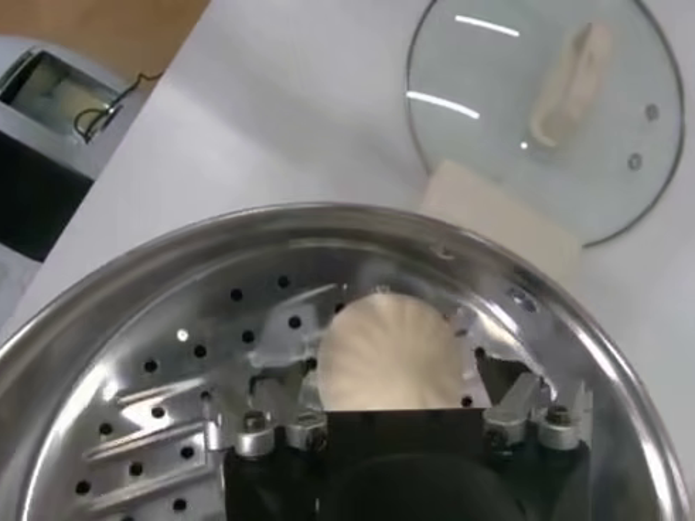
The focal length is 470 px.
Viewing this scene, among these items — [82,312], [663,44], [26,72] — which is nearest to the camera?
[82,312]

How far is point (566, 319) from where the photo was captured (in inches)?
9.35

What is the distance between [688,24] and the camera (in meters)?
0.463

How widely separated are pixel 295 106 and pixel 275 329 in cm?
22.8

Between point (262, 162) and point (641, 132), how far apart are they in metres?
0.367

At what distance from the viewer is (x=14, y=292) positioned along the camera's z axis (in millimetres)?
866

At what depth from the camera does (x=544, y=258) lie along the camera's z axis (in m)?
0.411

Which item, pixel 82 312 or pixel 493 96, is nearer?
pixel 82 312

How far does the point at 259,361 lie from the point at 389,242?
0.317 ft

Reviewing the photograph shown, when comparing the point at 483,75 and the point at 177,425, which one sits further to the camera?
the point at 483,75

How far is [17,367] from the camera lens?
227mm

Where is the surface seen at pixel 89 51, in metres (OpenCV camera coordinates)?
(-0.583, -0.474, 1.104)

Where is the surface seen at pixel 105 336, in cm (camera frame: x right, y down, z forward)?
(-12.4, 3.9, 24.8)

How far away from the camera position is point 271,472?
136mm

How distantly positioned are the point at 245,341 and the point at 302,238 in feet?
0.212

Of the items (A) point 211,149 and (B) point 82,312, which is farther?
(A) point 211,149

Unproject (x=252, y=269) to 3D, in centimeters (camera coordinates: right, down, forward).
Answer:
(-5.1, 0.5, 25.7)

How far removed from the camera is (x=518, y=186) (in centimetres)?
42.2

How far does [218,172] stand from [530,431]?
327 mm

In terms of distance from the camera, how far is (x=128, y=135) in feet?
1.294

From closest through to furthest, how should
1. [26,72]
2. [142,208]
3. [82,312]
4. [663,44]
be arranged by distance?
[82,312] → [142,208] → [663,44] → [26,72]

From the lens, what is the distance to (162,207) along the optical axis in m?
0.393

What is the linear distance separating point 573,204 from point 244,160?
302mm
